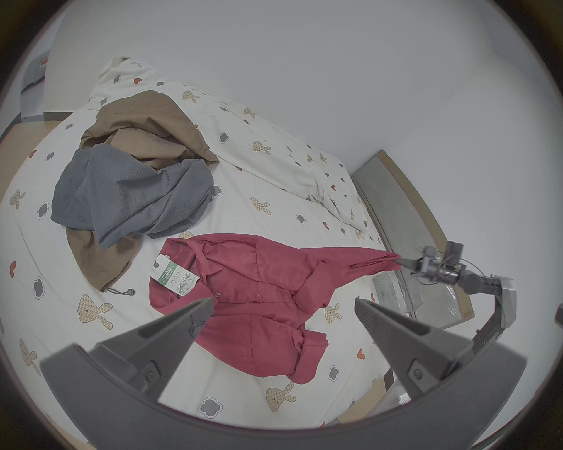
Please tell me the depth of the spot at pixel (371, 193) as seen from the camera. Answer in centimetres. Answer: Depth: 122.0 centimetres.
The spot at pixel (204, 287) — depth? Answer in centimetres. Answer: Around 23.2 centimetres.
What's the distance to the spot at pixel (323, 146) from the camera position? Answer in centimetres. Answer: Around 108.1 centimetres.
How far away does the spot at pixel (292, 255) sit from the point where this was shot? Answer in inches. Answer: Estimated at 14.8 inches.
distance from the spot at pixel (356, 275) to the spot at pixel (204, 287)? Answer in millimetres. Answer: That's roughly 381 millimetres.
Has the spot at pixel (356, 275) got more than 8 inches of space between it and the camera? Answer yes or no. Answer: yes
